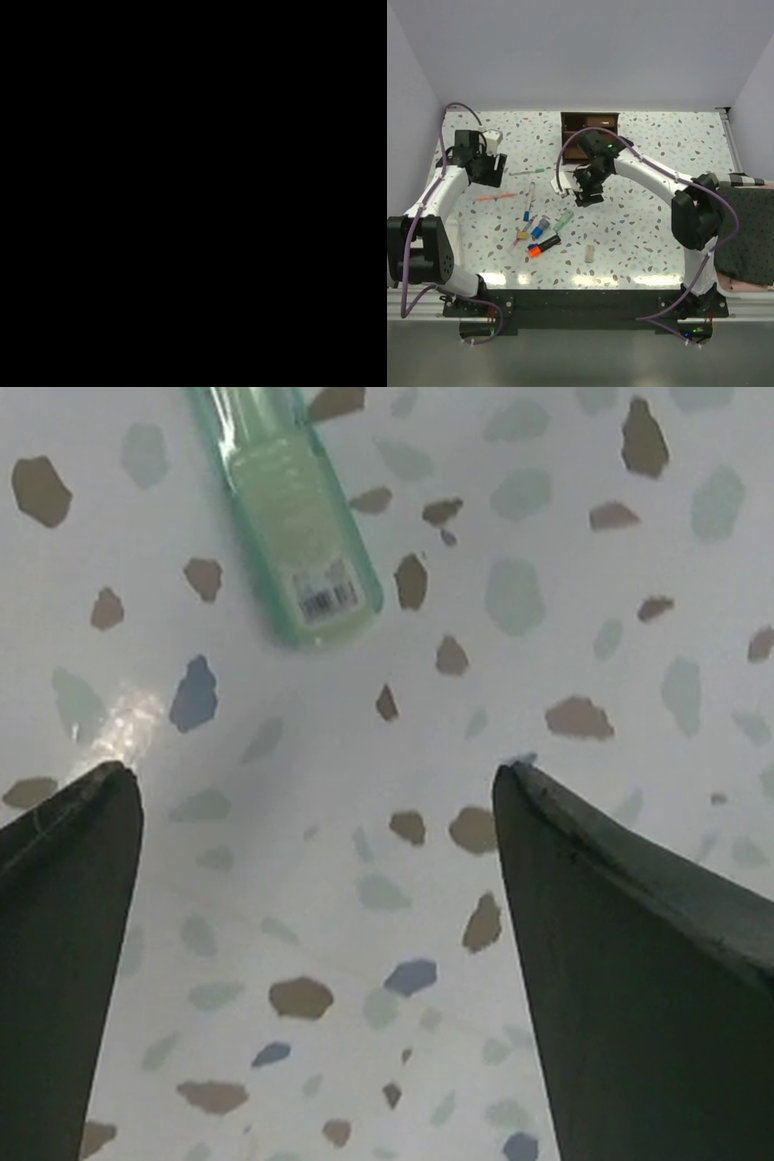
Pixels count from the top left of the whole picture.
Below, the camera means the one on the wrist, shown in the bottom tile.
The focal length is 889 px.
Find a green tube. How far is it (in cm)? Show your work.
Location: (270, 462)
Edges: (223, 472), (315, 436)
Size in the image = sqrt((315 - 223)**2 + (472 - 436)**2) = 99 px
Real size ~ 2.2 cm
Depth = focal length * real size / size in the image = 889 * 2.2 / 99 = 19.8 cm
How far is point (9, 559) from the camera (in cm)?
20.4
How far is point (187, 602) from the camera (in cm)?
21.4
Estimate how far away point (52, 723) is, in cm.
21.8
